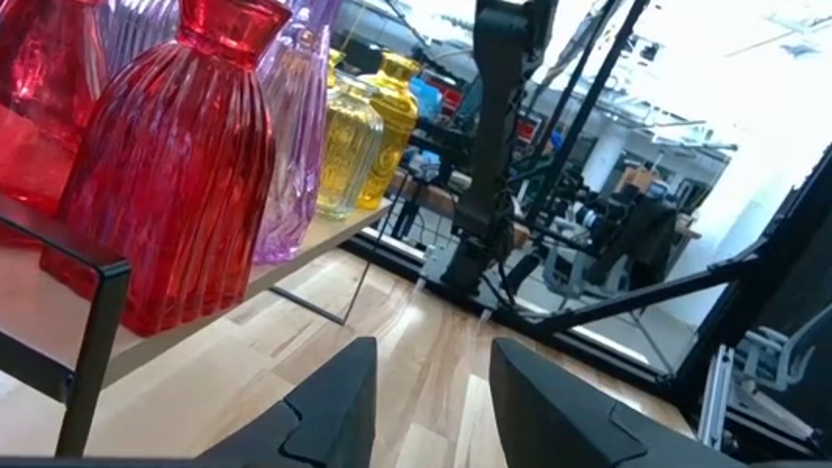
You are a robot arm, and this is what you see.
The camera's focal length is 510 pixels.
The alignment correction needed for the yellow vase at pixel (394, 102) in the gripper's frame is 1.2 cm to the left and 4.6 cm up.
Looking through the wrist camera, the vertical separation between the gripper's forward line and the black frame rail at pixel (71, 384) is 2.0 cm down.
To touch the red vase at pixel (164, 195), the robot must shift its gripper 8.2 cm to the left, 2.4 cm up and 5.9 cm forward.
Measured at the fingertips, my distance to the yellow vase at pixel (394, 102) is 32.6 cm.
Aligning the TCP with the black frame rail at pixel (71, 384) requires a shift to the left.
